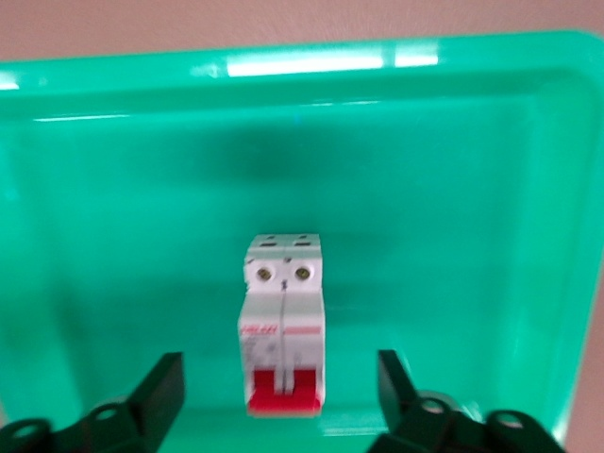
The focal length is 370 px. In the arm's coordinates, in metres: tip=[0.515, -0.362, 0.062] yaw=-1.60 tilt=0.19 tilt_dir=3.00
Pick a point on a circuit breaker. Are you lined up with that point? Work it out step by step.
Circuit breaker: pixel (284, 326)
Spot straight below the gripper: (280, 360)
Offset right in the image ≈ 0.003 m
Offset up in the image ≈ 0.020 m
Image right, in the arm's axes = (cos(yaw), sin(yaw)) = (cos(-1.60), sin(-1.60)) = (-0.029, -1.000)
Image up, in the arm's axes = (-sin(yaw), cos(yaw)) = (1.000, -0.029)
Move = offset right · image right + offset up · image up = 0.003 · (-0.029, -1.000) + 0.020 · (1.000, -0.029) = (0.020, -0.004) m
Goal = tip + move = (0.515, -0.362) + (0.020, -0.004) = (0.535, -0.366) m
Distance to move = √(0.020² + (-0.004)²) = 0.02040 m
Lined up (within 0.02 m)? 0.02040 ≥ 0.02, so no
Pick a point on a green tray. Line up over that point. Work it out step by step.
Green tray: pixel (472, 189)
Spot straight below the gripper: (280, 360)
Offset right in the image ≈ 0.105 m
Offset up in the image ≈ 0.064 m
Image right, in the arm's axes = (cos(yaw), sin(yaw)) = (cos(-1.60), sin(-1.60)) = (-0.029, -1.000)
Image up, in the arm's axes = (-sin(yaw), cos(yaw)) = (1.000, -0.029)
Move = offset right · image right + offset up · image up = 0.105 · (-0.029, -1.000) + 0.064 · (1.000, -0.029) = (0.061, -0.107) m
Goal = tip + move = (0.515, -0.362) + (0.061, -0.107) = (0.576, -0.469) m
Distance to move = √(0.061² + (-0.107)²) = 0.123 m
Lined up to begin with (within 0.02 m)? 0.123 ≥ 0.02, so no
